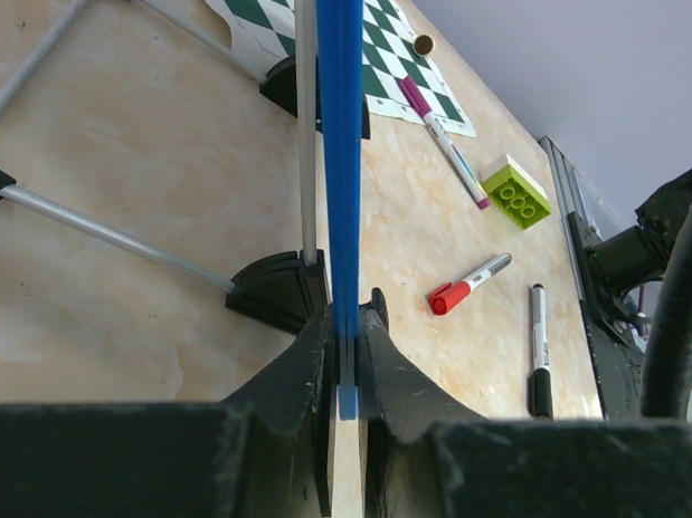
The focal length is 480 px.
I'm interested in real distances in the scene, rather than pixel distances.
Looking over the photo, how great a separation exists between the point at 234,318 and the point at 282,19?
0.841 feet

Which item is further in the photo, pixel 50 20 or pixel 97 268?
pixel 50 20

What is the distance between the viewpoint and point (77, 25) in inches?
8.39

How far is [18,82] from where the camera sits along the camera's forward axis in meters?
0.176

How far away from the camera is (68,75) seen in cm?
19.5

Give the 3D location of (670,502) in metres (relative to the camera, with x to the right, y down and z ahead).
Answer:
(0.020, 0.015, 0.030)

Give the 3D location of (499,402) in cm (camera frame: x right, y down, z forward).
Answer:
(9.3, 8.7, 29.3)

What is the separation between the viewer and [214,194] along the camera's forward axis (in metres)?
0.217

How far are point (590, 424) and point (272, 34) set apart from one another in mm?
349

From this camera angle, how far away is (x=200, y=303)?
0.184 meters

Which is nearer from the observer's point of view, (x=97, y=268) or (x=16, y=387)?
(x=16, y=387)

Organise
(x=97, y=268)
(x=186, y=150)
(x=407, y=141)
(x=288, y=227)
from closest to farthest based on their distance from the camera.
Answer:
(x=97, y=268)
(x=186, y=150)
(x=288, y=227)
(x=407, y=141)

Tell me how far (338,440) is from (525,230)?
36.0 cm

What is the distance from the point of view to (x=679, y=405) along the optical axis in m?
0.090

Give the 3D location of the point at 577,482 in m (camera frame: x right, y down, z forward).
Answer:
(0.015, 0.014, 0.031)

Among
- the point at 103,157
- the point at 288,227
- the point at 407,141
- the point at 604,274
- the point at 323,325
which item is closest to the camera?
the point at 323,325

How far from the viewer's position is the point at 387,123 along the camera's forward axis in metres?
0.388

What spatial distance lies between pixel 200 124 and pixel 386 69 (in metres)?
0.263

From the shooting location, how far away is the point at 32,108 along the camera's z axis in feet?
0.578

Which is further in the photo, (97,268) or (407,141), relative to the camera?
(407,141)

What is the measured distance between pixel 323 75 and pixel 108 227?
0.439ft

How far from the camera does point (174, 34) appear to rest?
25.7 centimetres

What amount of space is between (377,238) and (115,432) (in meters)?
0.261
